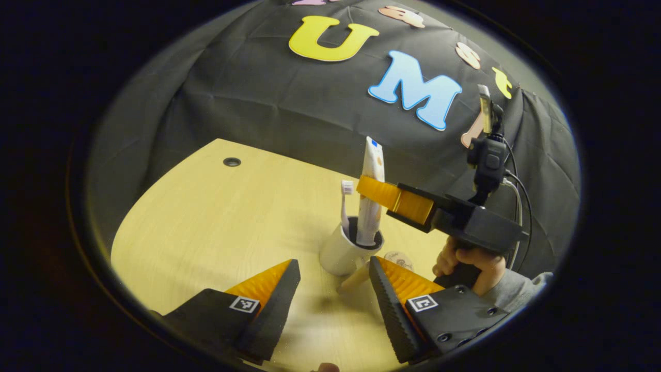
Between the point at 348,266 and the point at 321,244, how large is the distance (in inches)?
4.04

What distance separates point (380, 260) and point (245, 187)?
409 millimetres

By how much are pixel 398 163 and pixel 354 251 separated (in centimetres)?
60.7

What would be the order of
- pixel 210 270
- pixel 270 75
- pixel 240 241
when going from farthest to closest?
pixel 270 75, pixel 240 241, pixel 210 270

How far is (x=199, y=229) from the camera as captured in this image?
0.250 m

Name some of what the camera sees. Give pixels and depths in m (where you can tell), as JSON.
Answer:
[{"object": "white slim toothbrush", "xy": [344, 204]}, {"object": "short pale wooden stick", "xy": [353, 279], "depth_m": 0.218}]

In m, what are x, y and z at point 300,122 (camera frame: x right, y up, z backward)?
(-0.119, 0.300, -0.591)

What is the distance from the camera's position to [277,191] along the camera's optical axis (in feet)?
1.503

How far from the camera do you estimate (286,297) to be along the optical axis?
0.306 ft

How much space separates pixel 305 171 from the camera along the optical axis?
0.616 m

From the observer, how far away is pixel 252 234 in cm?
30.5

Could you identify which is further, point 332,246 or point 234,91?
point 234,91

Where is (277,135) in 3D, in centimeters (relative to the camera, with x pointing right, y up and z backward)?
(-21.6, 25.2, -61.3)

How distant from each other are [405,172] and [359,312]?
0.705 meters

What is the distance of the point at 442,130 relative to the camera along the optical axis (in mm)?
620

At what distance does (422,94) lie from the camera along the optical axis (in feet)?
1.705

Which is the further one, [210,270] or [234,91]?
[234,91]

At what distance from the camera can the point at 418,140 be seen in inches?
25.81
